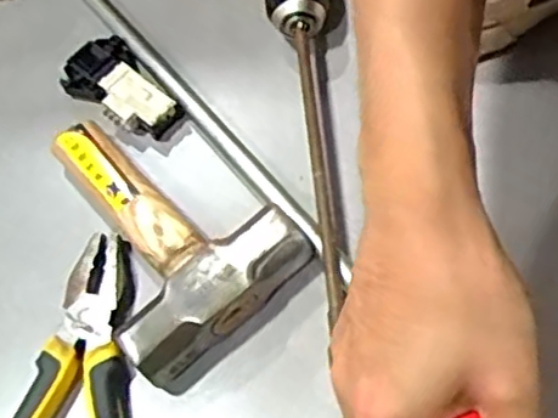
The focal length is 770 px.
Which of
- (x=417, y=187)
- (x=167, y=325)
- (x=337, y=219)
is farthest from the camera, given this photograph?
(x=337, y=219)

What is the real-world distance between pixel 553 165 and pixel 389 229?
223mm

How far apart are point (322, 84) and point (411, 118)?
24.0 centimetres

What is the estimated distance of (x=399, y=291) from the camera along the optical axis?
27.4 centimetres

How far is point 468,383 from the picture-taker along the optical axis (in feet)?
0.86

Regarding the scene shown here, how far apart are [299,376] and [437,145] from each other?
193 millimetres

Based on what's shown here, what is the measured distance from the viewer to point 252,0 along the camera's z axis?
0.55m

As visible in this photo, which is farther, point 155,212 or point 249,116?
point 249,116

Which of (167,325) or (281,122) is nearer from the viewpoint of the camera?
(167,325)

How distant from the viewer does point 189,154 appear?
0.50 metres

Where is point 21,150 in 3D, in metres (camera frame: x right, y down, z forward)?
(-0.166, -0.038, 0.510)

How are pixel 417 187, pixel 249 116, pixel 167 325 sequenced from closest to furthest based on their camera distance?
pixel 417 187
pixel 167 325
pixel 249 116

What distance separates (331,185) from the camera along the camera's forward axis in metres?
0.45

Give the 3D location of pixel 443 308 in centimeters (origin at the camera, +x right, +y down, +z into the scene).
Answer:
(5.7, 3.5, 26.6)

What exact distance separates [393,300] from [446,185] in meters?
0.05

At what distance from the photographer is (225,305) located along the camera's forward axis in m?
0.41

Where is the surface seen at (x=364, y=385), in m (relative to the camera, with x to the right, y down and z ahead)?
(0.032, 0.065, 0.284)

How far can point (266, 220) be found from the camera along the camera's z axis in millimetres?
429

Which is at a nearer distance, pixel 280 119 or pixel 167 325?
pixel 167 325

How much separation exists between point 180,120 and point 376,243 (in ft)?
0.80

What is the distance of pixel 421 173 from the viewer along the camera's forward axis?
0.885ft

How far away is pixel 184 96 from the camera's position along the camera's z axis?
503 mm

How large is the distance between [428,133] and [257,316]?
0.20 metres
